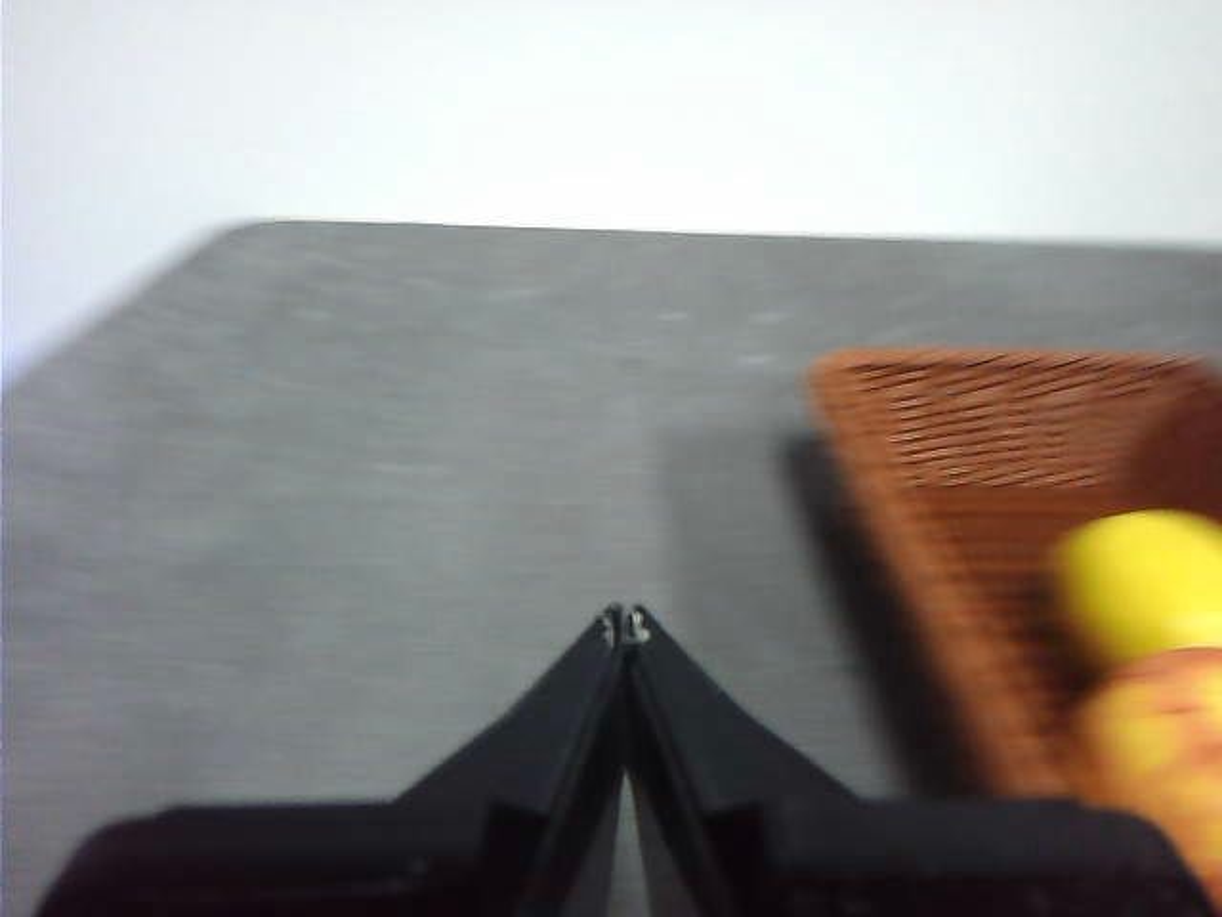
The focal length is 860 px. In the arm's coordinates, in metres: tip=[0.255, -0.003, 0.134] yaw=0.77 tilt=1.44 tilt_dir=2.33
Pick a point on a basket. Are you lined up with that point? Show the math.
Basket: at (976, 516)
Where the gripper would land, going straight down: below the picture
Offset right in the picture ≈ 0.161 m
Offset up in the picture ≈ 0.216 m
Picture right, in the arm's axes = (cos(yaw), sin(yaw)) = (cos(0.77), sin(0.77)) = (0.718, 0.696)
Picture up, in the arm's axes = (-sin(yaw), cos(yaw)) = (-0.696, 0.718)
Move = offset right × picture right + offset up × picture up = 0.161 × (0.718, 0.696) + 0.216 × (-0.696, 0.718) = (-0.035, 0.267) m
Goal = tip + move = (0.255, -0.003) + (-0.035, 0.267) = (0.220, 0.264) m
Length of the move = √((-0.035)² + 0.267²) = 0.269 m
Lined up (within 0.02 m)? 0.269 ≥ 0.02, so no
